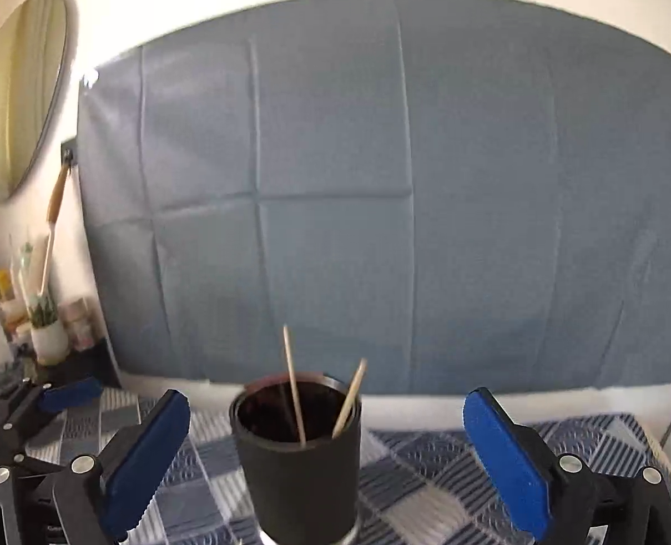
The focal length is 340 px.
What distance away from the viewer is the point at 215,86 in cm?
42.2

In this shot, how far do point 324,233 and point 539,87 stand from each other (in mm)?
366

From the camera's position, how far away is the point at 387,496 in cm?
32.1

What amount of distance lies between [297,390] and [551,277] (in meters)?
0.371

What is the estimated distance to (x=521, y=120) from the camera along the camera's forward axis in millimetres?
369

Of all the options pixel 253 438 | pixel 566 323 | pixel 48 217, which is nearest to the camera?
pixel 253 438

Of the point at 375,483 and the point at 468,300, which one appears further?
the point at 468,300

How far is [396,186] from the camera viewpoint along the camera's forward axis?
1.377 ft

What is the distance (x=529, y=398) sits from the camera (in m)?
0.461

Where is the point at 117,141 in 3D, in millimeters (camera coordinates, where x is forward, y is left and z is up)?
(467, 366, 232)

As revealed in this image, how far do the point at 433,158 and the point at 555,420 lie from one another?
399 millimetres

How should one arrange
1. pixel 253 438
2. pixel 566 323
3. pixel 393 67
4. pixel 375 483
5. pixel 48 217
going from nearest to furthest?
pixel 253 438
pixel 375 483
pixel 393 67
pixel 566 323
pixel 48 217

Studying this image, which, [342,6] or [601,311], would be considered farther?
[601,311]

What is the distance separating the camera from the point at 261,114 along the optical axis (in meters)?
0.424

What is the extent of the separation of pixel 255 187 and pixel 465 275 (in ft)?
1.005

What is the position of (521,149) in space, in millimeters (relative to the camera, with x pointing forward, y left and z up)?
(379, -242, 163)

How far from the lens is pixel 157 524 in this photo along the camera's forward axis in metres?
0.263

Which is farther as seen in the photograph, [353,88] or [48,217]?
[48,217]

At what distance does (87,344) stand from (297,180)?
1.707 feet

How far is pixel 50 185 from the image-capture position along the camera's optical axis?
20.21 inches

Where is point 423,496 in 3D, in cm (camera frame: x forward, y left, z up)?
(31.5, -10.3, -24.9)

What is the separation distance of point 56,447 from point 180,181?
1.521 feet

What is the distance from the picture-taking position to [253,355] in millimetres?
519
